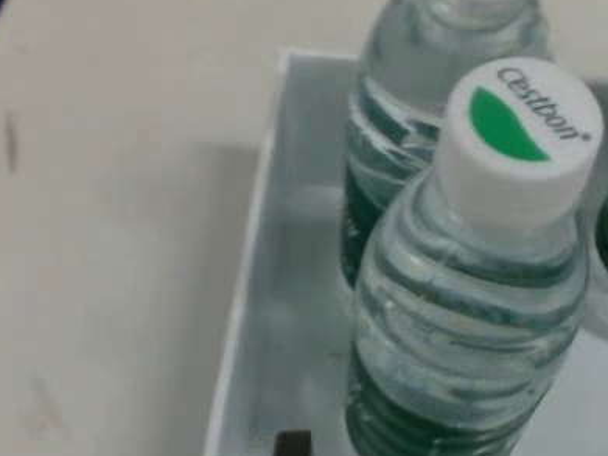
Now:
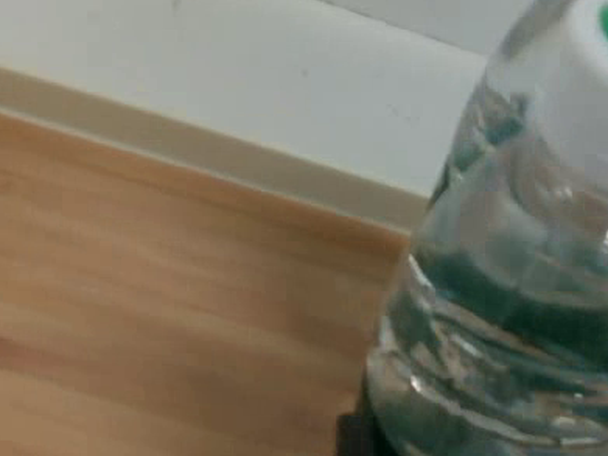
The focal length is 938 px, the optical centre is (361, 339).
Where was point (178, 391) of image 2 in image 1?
out of view
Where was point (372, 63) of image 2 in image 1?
out of view
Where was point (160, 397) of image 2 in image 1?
out of view
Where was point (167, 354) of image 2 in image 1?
out of view
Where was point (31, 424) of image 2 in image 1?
out of view
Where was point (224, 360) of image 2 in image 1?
out of view
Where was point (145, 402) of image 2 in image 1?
out of view
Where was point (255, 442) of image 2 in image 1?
out of view
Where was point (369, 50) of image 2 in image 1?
out of view
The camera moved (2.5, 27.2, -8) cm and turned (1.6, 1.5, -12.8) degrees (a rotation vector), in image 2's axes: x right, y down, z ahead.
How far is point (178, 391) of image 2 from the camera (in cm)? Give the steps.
In image 1: out of view, so can't triangulate
Estimated depth ≈ 29.8 cm
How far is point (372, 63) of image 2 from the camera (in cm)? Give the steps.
In image 1: out of view, so can't triangulate
Estimated depth ≈ 38.7 cm
